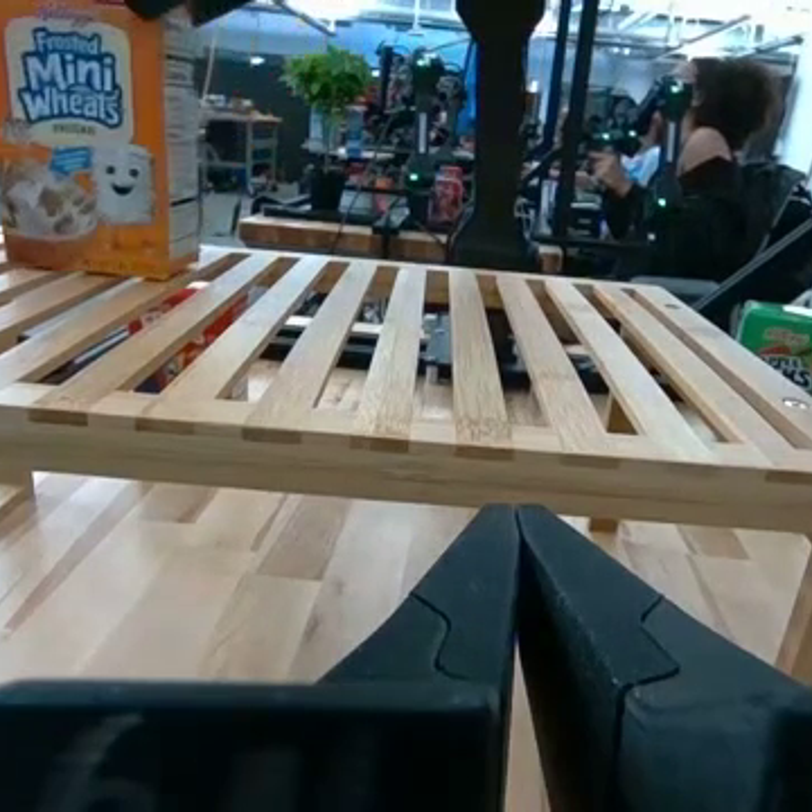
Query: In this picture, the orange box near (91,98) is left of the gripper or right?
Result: Left
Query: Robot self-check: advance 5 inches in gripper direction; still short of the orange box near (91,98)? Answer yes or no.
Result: Yes
